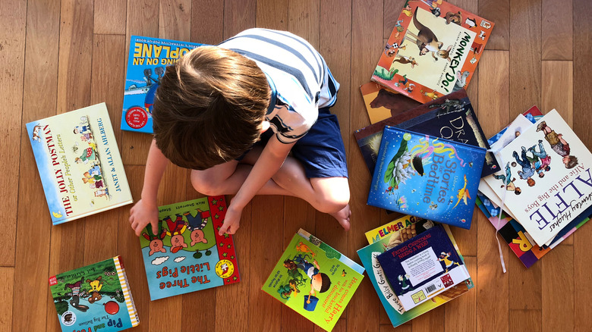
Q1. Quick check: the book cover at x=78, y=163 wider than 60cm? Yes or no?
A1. No

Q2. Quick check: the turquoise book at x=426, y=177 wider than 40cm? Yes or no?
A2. No

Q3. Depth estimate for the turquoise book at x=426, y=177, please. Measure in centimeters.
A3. 131cm

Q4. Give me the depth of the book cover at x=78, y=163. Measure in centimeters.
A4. 129cm

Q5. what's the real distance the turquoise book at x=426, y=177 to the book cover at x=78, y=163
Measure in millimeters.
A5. 788mm

